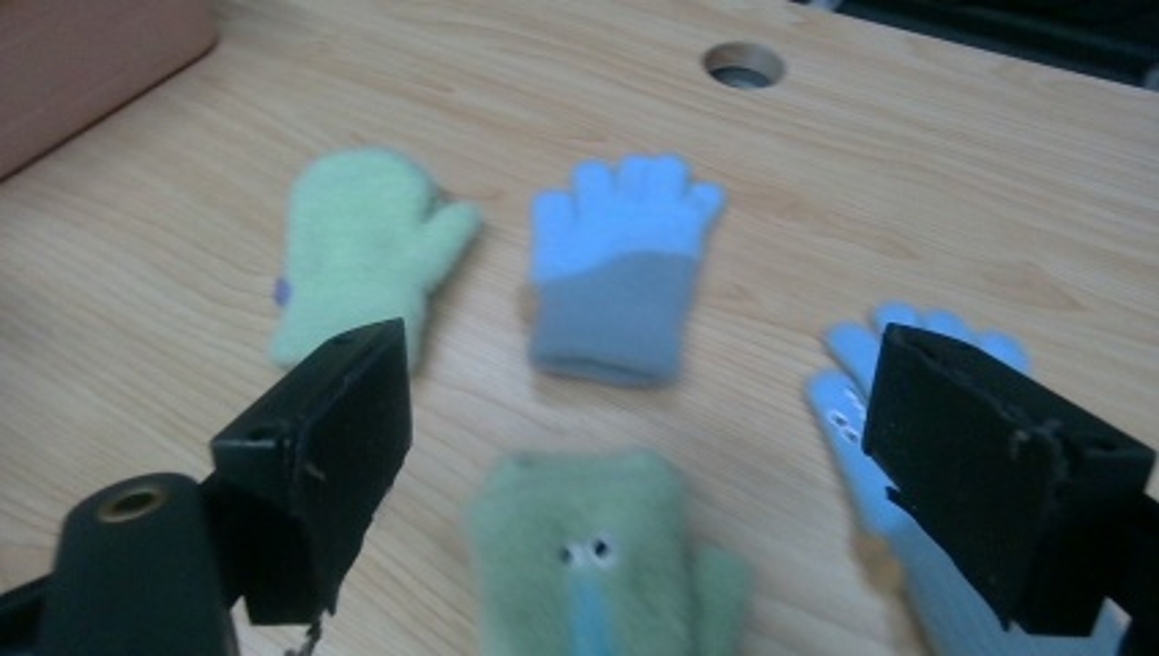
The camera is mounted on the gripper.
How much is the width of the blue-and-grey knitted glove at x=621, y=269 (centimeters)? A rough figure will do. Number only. 7
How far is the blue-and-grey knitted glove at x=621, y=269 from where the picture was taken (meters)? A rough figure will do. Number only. 0.25
